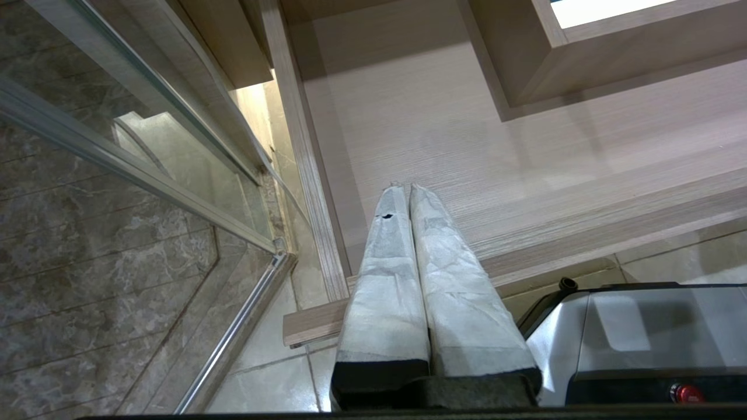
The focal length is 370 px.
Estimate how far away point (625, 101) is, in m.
0.47
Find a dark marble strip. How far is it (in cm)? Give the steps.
Position in the image: (79, 330)
Endpoints: (94, 303), (106, 346)
Size in the image = √((106 − 94)² + (346 − 303)²) = 45 px
Real size ≈ 7.4 cm
Depth = focal length × real size ÷ size in the image = 370 × 7.4 ÷ 45 = 60.8 cm
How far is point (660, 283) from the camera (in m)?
0.44
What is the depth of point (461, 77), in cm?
47.2
